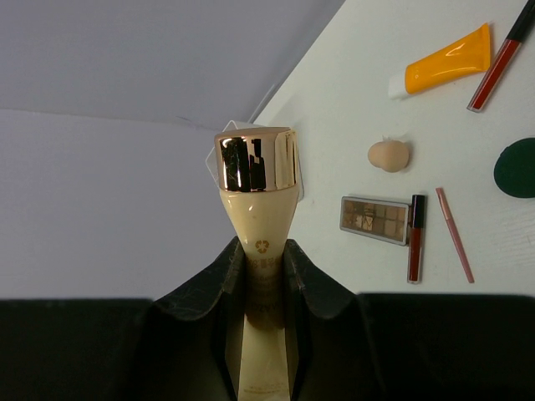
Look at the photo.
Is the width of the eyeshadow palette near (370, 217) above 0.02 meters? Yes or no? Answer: yes
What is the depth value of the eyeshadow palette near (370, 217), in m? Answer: It's roughly 0.449 meters from the lens.
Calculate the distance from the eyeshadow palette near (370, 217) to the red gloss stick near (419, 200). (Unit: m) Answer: I get 0.085 meters.
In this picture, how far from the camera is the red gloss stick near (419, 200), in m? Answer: About 0.374 meters.
